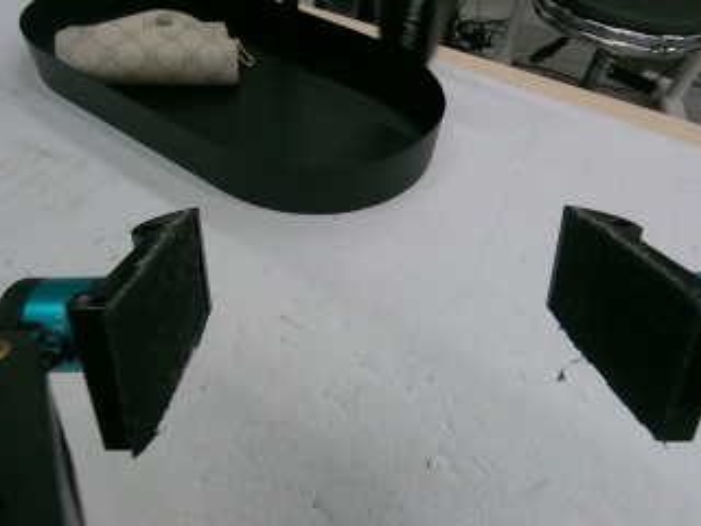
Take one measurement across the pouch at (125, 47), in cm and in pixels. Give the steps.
Real span ≈ 11.3 cm
Opposite edges: (53, 47), (242, 47)
Span in the image = 242 - 53 = 189 px
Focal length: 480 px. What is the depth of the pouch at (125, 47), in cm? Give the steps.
Depth = focal length * real span / span in the image = 480 * 11.3 / 189 = 28.7 cm
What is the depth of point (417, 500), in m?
0.157
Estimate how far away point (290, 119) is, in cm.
30.0
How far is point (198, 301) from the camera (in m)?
0.108
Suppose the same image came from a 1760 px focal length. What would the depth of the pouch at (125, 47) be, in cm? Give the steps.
Depth = focal length * real span / span in the image = 1760 * 11.3 / 189 = 105.2 cm
